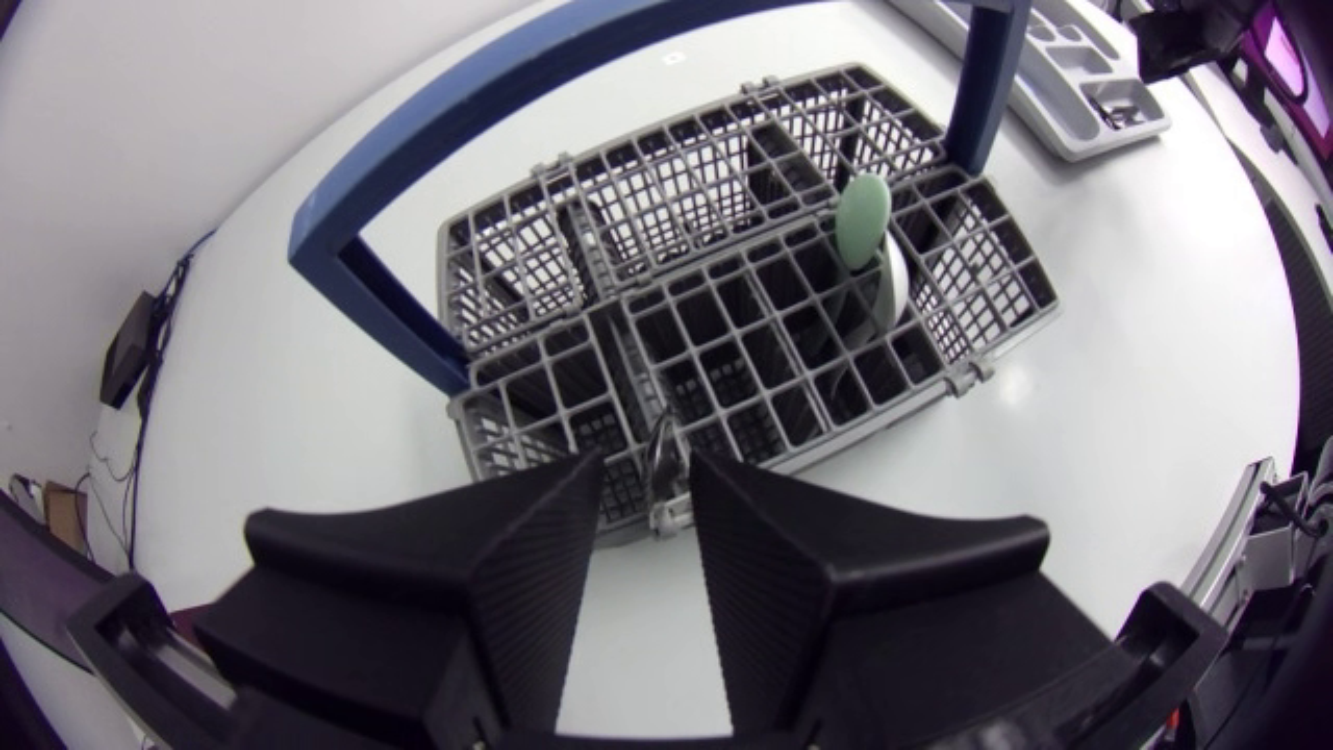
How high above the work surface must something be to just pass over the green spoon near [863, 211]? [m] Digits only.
0.151
